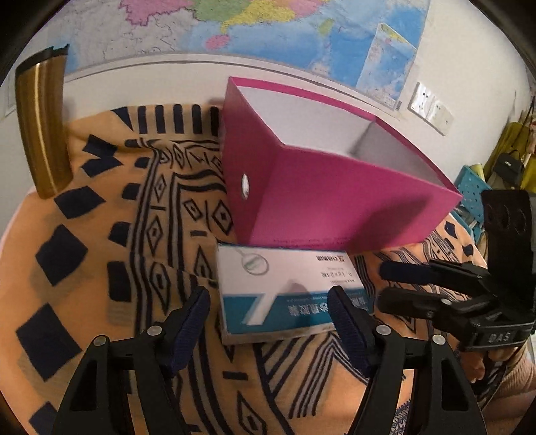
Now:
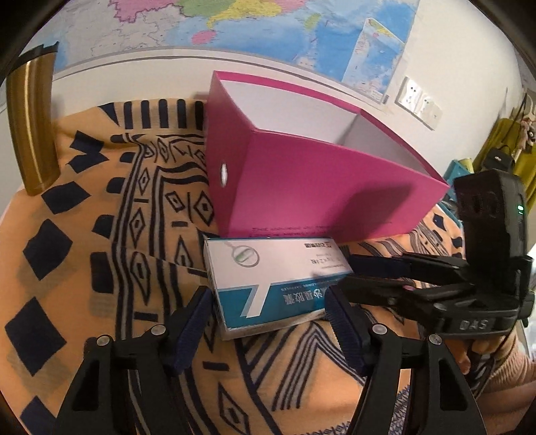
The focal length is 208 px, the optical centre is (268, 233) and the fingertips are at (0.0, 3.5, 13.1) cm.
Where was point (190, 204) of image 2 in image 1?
[208, 212]
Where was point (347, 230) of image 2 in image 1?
[364, 241]
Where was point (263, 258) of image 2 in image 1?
[272, 268]
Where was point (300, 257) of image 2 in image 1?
[311, 269]
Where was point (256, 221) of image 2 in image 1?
[278, 233]
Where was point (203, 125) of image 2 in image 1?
[219, 132]
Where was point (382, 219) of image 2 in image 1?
[397, 230]
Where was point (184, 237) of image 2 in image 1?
[203, 247]
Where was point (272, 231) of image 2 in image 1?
[292, 243]
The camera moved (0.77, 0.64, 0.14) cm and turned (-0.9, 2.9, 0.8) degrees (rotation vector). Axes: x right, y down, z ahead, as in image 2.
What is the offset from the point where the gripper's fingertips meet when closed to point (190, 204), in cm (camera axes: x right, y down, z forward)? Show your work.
Same point in image 1: (208, 212)
Lens distortion: small
Corrected for the turn = (208, 212) rotated by (0.9, -2.9, -0.8) degrees = (196, 209)
Shift in x = 196 - 190 = 6 px, too small to triangulate
Depth by eye ≈ 19.9 cm
Right of the camera ≈ -8.0 cm
Down from the camera ≈ -3.0 cm
Offset = (right, down, depth) - fingertips = (-8.0, -3.0, 19.9) - (0.0, 3.5, 13.1) = (-8.0, -6.5, 6.8) cm
Would the fingertips close on that exact spot? no
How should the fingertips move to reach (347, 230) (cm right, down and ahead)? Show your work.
Same point in image 1: (364, 241)
Lens distortion: small
Corrected for the turn = (364, 241) rotated by (0.9, -2.9, -0.8) degrees = (352, 236)
Shift in y = 236 - 230 = 6 px, too small to triangulate
Depth by eye ≈ 20.5 cm
Right of the camera ≈ 8.1 cm
Down from the camera ≈ -0.3 cm
Offset = (right, down, depth) - fingertips = (8.1, -0.3, 20.5) - (0.0, 3.5, 13.1) = (8.1, -3.8, 7.4) cm
Would the fingertips close on that exact spot? no
